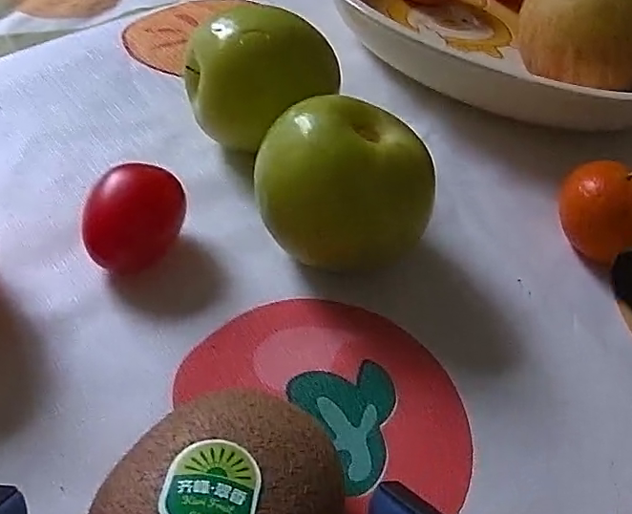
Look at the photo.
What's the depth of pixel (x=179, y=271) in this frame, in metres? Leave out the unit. 0.215
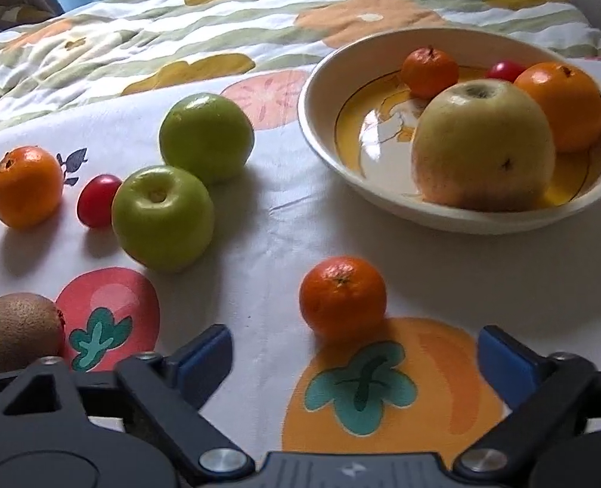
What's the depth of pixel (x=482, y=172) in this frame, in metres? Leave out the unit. 0.176
